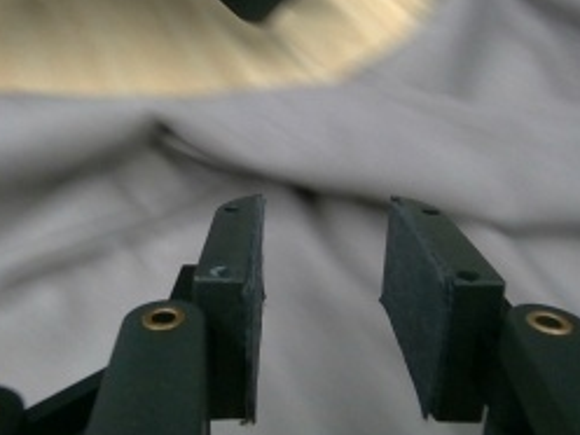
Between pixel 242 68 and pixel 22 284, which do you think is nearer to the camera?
pixel 22 284

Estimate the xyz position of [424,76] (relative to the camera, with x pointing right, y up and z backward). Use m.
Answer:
(0.059, 0.062, -0.223)

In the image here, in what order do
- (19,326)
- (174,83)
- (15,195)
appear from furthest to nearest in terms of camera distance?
(174,83) > (15,195) > (19,326)

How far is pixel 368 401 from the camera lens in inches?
6.10

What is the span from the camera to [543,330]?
69mm

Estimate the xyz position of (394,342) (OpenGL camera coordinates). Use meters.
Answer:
(0.033, -0.040, -0.164)

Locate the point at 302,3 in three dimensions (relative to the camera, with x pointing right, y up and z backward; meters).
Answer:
(0.006, 0.108, -0.253)

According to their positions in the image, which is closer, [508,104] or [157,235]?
[157,235]

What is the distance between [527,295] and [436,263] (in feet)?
0.353

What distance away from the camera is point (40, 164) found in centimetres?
19.7

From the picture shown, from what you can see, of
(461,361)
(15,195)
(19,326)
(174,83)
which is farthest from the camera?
(174,83)

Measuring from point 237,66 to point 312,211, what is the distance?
0.085 metres

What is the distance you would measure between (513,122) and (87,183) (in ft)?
0.561

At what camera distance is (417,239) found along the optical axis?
87 millimetres

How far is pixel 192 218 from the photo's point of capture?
0.189 meters

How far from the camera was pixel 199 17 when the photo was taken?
9.83 inches

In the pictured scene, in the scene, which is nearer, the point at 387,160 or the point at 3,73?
the point at 387,160

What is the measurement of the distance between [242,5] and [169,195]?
0.084m

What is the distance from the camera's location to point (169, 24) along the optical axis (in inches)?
9.76

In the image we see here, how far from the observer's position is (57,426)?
0.208 ft

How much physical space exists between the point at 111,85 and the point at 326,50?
100mm

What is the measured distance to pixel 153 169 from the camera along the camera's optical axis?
0.662 ft
